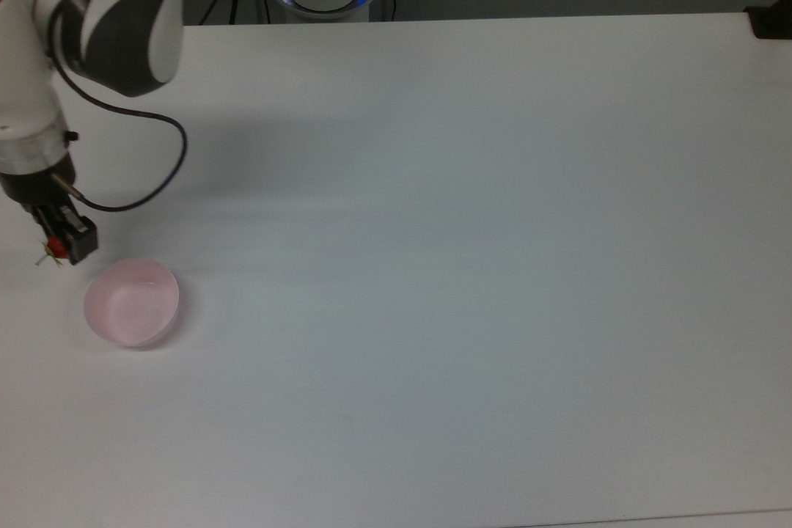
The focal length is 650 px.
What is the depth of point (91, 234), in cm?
73.0
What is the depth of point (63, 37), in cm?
58.7
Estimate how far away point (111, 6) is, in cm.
57.8
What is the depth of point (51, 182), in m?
0.671
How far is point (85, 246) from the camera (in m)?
0.753
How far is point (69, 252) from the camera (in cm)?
77.4
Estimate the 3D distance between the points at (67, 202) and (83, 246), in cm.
6.6
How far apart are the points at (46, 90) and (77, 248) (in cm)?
19.6
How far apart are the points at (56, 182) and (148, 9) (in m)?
0.213
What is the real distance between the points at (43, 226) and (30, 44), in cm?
28.9
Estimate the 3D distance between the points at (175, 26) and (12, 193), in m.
0.247
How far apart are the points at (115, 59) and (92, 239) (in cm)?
24.0
